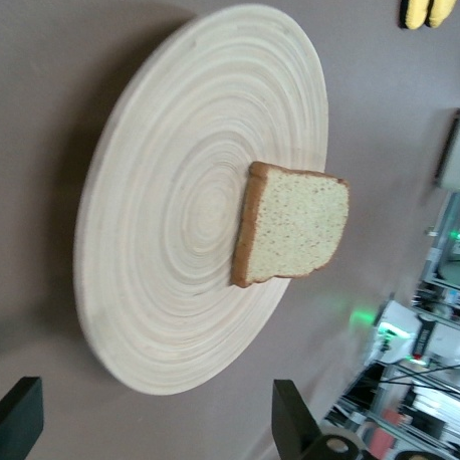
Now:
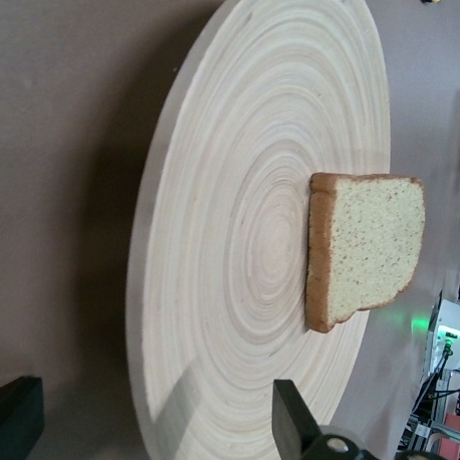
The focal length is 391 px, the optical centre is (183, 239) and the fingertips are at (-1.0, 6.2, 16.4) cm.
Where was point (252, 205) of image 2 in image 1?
[193, 176]
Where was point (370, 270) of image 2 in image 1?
[290, 246]
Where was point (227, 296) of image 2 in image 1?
[161, 240]
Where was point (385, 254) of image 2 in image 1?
[305, 236]
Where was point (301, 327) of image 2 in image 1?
[226, 281]
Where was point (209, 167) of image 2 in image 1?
[155, 142]
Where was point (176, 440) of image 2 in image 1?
[102, 322]
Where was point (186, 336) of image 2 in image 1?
[122, 257]
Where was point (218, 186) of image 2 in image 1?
[163, 157]
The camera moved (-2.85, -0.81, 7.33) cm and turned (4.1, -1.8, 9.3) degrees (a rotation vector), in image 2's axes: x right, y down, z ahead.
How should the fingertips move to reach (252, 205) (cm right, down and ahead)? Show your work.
Same point in image 1: (193, 176)
Lens distortion: small
Without the rotation = (193, 176) rotated by (-4.1, 1.8, -9.3) degrees = (197, 202)
Disparity in x = 197 − 252 = -55 px
Pixels from centre = 197 − 183 = 14 px
Depth = (focal length × move right − pixels from centre × move ahead) / disparity = (391 × (-2.85) − 14 × 7.33) / (-55) = (-1114.35 − 102.62) / (-55) = -1216.97 / (-55) = 22.1 cm
Right of the camera = (x − centre x) × depth / focal length = (252 − 183) × 22.1 / 391 = 3.9 cm
Down from the camera = (y − centre y) × depth / focal length = (205 − 239) × 22.1 / 391 = -1.9 cm
From the fingertips = (right, down, depth) − fingertips = (3.9, -1.9, 22.1) − (-1.0, 6.2, 16.4) = (4.9, -8.1, 5.7) cm
Is that point where the fingertips would close? no
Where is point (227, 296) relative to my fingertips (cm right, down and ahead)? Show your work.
Same point in image 1: (161, 240)
Lens distortion: small
Without the rotation = (161, 240) rotated by (-4.1, 1.8, -9.3) degrees = (176, 270)
Disparity in x = 176 − 227 = -51 px
Pixels from centre = 176 − 183 = -7 px
Depth = (focal length × move right − pixels from centre × move ahead) / disparity = (391 × (-2.85) − (-7) × 7.33) / (-51) = (-1114.35 − (-51.31)) / (-51) = -1063.04 / (-51) = 20.8 cm
Right of the camera = (x − centre x) × depth / focal length = (227 − 183) × 20.8 / 391 = 2.3 cm
Down from the camera = (y − centre y) × depth / focal length = (296 − 239) × 20.8 / 391 = 3.0 cm
From the fingertips = (right, down, depth) − fingertips = (2.3, 3.0, 20.8) − (-1.0, 6.2, 16.4) = (3.3, -3.2, 4.4) cm
Is that point where the fingertips would close? no
